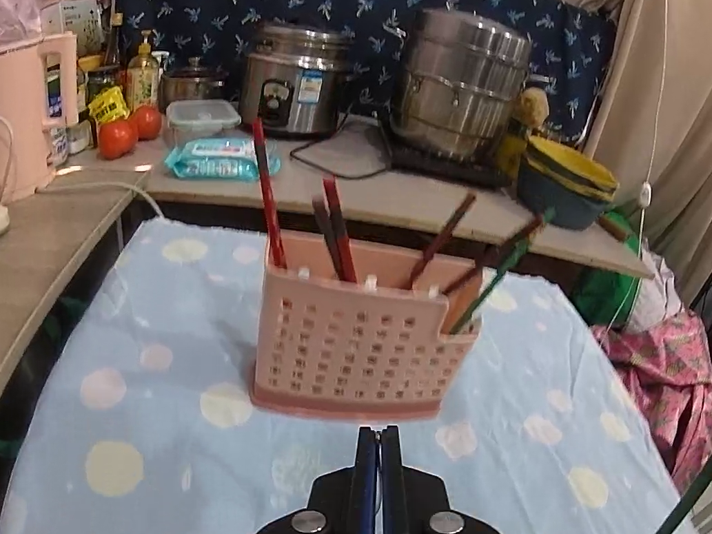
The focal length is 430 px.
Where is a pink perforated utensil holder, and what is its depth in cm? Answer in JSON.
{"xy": [341, 348], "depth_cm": 33.4}
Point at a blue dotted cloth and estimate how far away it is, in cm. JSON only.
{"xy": [145, 451], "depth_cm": 30.2}
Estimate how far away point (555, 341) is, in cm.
57.6
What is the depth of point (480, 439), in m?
0.403
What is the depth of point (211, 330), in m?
0.422
